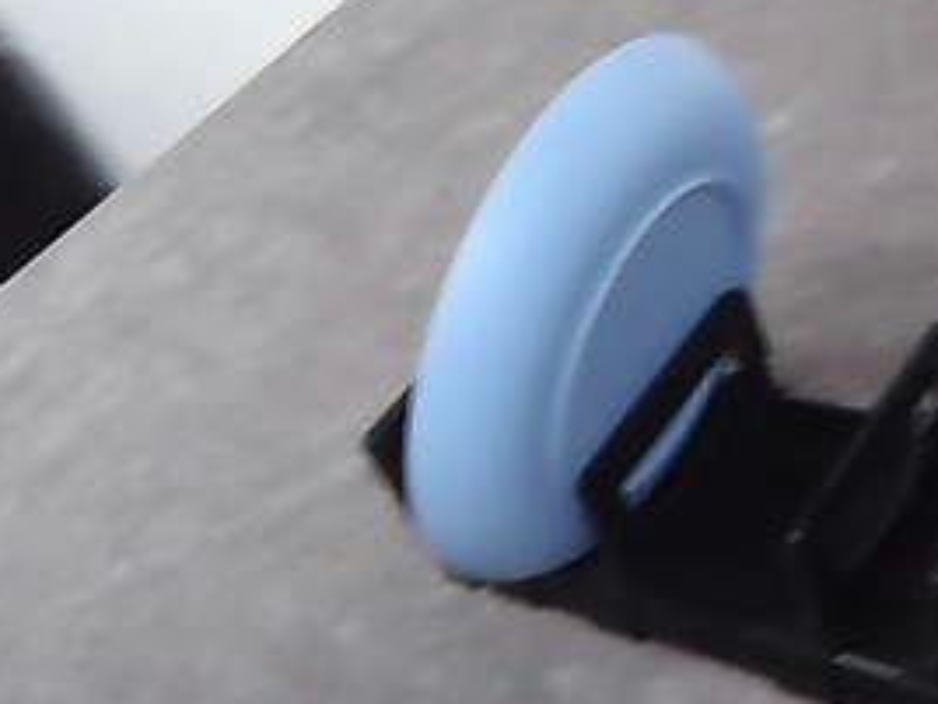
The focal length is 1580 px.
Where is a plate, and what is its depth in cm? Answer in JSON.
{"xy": [617, 218], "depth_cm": 47.8}
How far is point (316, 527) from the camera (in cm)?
68.6
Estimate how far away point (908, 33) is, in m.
0.808
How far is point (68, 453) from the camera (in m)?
0.798
